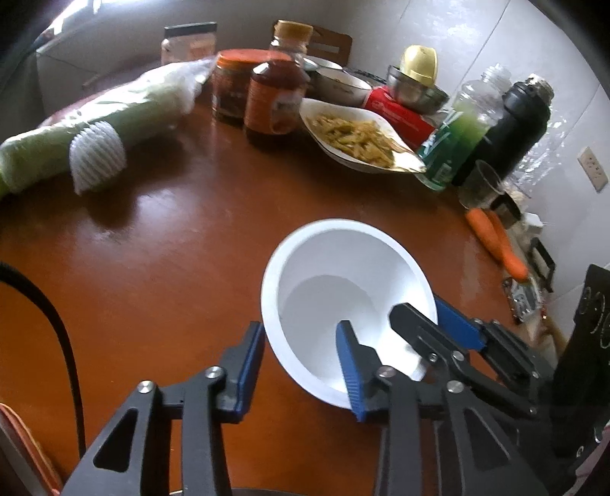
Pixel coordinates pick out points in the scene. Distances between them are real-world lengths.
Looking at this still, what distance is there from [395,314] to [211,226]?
153 mm

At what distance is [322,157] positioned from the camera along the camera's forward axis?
0.264 metres

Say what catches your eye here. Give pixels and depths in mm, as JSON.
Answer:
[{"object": "food plate", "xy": [358, 137], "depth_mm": 265}]

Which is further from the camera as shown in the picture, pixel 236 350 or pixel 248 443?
pixel 248 443

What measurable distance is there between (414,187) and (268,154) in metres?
0.205

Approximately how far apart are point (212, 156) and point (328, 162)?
135 millimetres

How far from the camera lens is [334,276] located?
0.176m

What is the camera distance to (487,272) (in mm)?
258

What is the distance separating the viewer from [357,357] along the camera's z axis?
8.9cm

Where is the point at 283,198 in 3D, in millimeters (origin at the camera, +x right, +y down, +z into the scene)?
(-19, -65, 214)

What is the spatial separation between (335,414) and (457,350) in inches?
3.63

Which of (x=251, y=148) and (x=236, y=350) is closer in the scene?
(x=236, y=350)

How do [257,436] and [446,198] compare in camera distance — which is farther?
[446,198]

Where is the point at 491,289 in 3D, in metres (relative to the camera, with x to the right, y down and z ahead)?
(0.260, 0.031, 0.245)

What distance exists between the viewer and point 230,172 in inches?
8.43

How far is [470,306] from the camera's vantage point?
21.9 centimetres

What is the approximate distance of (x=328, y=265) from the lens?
16.8 centimetres

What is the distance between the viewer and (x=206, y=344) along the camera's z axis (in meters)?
0.139
